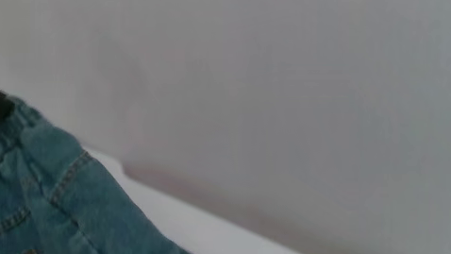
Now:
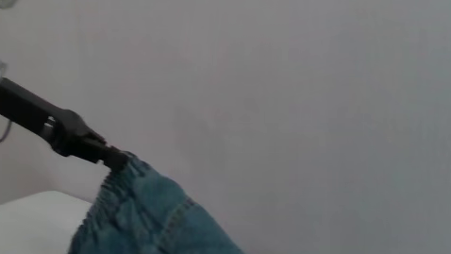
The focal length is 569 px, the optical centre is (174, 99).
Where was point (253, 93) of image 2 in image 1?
[157, 21]
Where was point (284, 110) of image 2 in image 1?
[188, 41]
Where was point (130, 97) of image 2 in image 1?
[33, 21]
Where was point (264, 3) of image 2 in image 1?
out of view
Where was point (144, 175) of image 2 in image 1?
[34, 124]
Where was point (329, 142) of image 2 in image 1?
[233, 75]
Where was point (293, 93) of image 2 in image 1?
[197, 24]
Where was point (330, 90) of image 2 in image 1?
[233, 22]
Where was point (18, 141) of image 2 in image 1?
out of view
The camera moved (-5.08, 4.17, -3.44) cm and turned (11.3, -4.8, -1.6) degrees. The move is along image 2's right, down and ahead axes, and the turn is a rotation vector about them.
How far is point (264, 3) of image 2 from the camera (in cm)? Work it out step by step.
Match in image 1: out of view, so can't triangulate
Estimated depth ≈ 56.3 cm
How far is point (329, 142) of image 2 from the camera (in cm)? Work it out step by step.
Match in image 1: (233, 75)
Lens distortion: small
Without the rotation = (233, 75) rotated by (-11.3, 4.8, 1.6) degrees = (282, 191)
Disparity in y = 191 − 142 = 49 px
Pixels from centre = 191 − 99 = 92 px
Depth = (focal length × move down − pixels from centre × move ahead) / disparity = (569 × 4.17 − 92 × (-3.44)) / 49 = (2372.73 − (-316.48)) / 49 = 2689.21 / 49 = 54.9 cm
